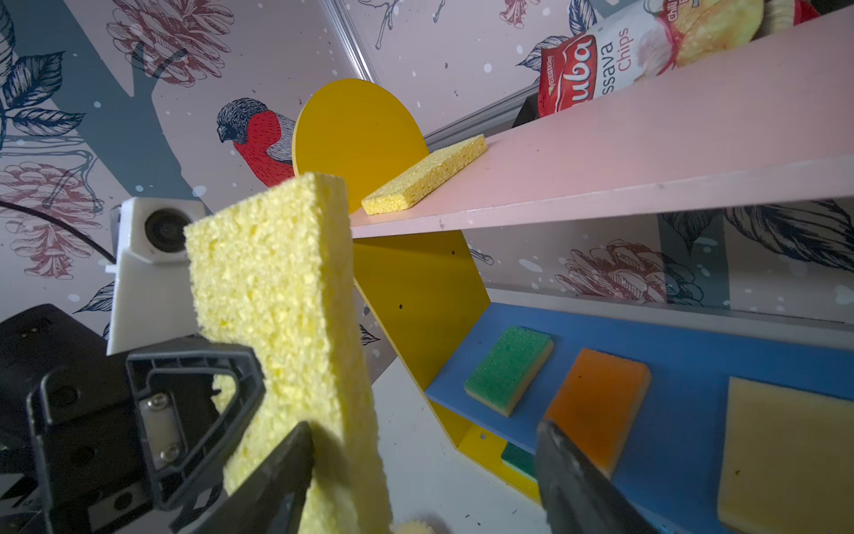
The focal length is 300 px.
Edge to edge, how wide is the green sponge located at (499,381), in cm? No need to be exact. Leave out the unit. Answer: 7
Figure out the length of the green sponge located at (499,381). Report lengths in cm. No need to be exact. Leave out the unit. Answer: 12
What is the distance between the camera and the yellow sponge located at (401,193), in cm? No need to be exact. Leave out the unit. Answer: 25
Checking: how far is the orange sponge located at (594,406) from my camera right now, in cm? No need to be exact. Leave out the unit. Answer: 30
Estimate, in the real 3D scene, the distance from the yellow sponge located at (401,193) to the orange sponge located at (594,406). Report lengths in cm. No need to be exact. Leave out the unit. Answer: 27
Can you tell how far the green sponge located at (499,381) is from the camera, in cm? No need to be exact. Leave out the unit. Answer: 38
